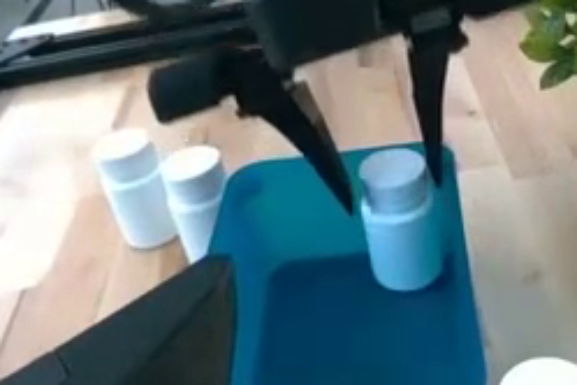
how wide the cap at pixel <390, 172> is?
3.3 centimetres
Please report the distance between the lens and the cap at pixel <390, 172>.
Roughly 37.4 centimetres.
